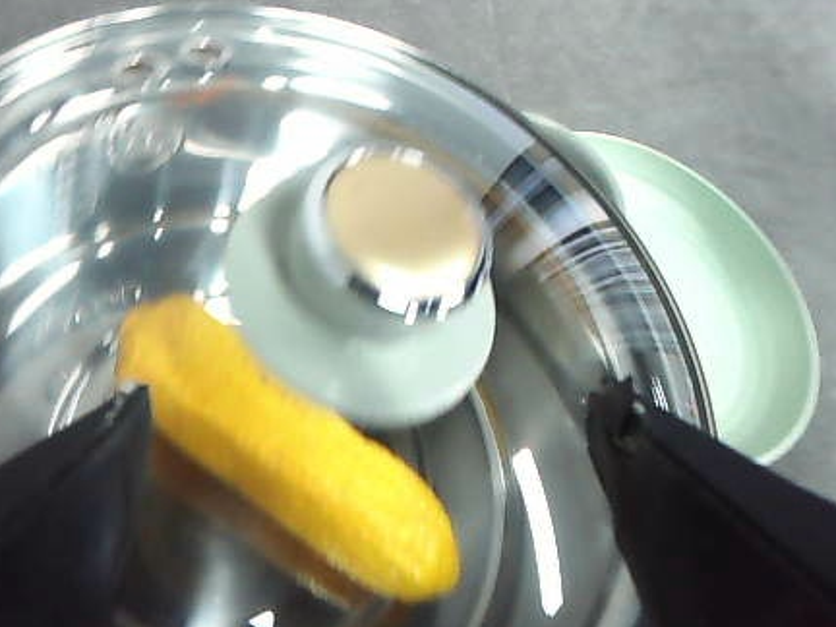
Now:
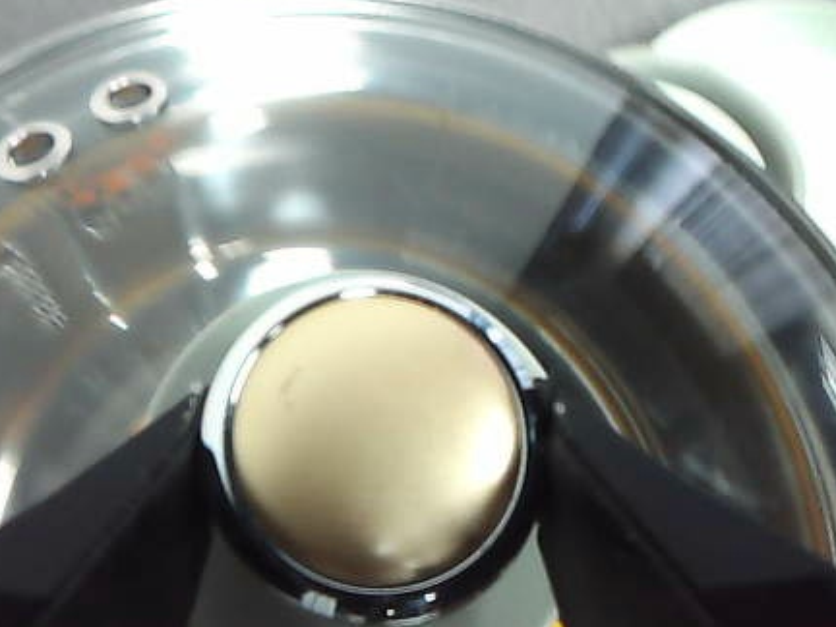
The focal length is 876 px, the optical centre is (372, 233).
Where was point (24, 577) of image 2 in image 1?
on the gripper
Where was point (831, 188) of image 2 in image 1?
hidden
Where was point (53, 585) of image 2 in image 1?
on the gripper
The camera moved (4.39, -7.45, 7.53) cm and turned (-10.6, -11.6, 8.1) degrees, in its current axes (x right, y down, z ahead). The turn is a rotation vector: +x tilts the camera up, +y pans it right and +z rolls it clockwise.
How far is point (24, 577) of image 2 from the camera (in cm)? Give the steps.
Match in image 1: it moves with the camera, so can't triangulate
Depth by eye ~ 7.8 cm
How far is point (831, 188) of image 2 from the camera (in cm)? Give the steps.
Match in image 1: hidden, so can't triangulate
Depth by eye ~ 37.4 cm
